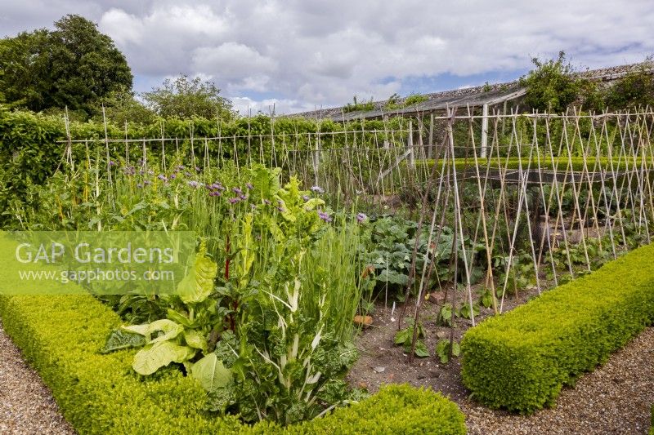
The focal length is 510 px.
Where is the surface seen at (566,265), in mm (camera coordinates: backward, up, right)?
(-5941, -559, 2772)

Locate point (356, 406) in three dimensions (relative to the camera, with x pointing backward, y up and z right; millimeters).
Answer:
(-2680, -987, 152)

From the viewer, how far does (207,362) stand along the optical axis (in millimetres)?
3055

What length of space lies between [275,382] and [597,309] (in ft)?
8.81

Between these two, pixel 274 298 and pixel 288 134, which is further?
pixel 288 134

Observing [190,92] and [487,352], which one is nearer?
[487,352]

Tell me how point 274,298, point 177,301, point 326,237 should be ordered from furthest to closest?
point 326,237, point 177,301, point 274,298

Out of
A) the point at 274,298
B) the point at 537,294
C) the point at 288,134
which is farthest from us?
the point at 288,134

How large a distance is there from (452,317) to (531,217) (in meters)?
3.73

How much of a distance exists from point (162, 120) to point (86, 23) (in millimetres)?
25553

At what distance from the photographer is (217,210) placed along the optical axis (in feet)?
18.2

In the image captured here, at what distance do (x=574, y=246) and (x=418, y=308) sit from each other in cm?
322

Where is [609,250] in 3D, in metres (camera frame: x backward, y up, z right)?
(-6.51, -0.42, 3.59)

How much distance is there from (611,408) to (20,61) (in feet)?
112

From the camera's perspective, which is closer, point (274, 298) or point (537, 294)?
point (274, 298)

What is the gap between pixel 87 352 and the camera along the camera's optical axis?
10.8 ft

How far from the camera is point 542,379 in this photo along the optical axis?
3387 mm

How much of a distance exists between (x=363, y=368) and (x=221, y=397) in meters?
1.31

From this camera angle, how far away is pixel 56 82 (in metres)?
28.3

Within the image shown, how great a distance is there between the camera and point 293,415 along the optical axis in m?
2.65

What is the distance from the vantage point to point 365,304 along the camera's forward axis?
4.57 metres

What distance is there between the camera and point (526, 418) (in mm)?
3365

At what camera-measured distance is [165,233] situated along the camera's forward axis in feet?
12.3
